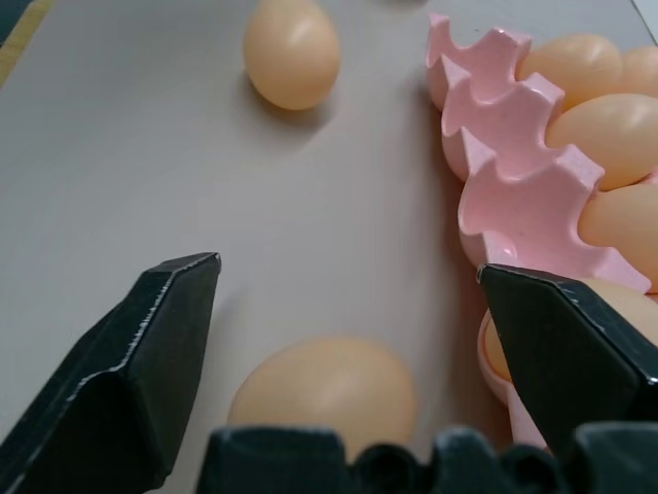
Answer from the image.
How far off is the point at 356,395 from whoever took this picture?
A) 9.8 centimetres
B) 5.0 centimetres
A
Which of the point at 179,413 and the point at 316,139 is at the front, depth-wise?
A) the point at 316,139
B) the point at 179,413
B
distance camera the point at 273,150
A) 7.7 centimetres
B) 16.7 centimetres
B
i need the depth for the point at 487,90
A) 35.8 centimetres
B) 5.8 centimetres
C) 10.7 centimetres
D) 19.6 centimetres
D
